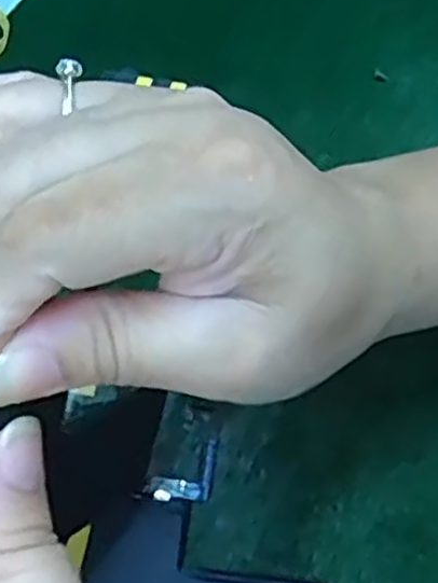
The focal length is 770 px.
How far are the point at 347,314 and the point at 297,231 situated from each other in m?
0.025

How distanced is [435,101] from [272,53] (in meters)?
0.082

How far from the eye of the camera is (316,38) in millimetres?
380

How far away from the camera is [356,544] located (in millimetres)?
264

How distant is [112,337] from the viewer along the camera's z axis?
0.160 m

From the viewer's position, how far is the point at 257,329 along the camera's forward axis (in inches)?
6.32

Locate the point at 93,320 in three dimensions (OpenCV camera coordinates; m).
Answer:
(-0.026, 0.006, 0.160)

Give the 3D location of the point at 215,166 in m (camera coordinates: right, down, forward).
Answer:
(-0.001, -0.024, 0.147)

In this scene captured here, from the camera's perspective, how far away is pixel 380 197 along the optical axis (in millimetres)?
199

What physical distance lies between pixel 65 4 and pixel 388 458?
28.1cm

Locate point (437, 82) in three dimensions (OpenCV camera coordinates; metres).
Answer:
(0.104, -0.100, 0.365)

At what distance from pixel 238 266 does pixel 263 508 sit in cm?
13.8

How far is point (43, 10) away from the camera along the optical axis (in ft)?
1.295

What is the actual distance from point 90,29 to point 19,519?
292mm

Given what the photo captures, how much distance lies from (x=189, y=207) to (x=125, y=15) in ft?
0.928

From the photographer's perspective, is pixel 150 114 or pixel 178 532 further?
pixel 178 532

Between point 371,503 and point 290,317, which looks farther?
point 371,503

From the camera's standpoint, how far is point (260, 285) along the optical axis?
15.9 cm

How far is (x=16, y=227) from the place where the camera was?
0.467ft

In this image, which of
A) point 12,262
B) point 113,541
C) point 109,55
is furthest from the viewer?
point 109,55

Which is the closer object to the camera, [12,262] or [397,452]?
[12,262]

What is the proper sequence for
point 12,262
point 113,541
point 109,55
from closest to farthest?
point 12,262 < point 113,541 < point 109,55

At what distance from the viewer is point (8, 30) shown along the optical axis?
384 mm
